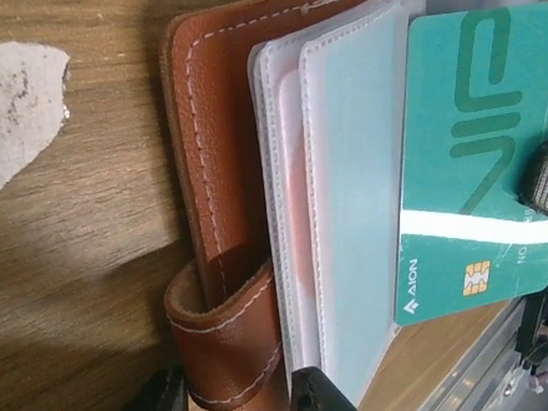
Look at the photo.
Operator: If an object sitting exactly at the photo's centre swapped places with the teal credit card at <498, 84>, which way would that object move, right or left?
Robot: right
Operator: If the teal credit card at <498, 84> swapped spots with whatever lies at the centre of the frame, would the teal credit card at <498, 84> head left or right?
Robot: left
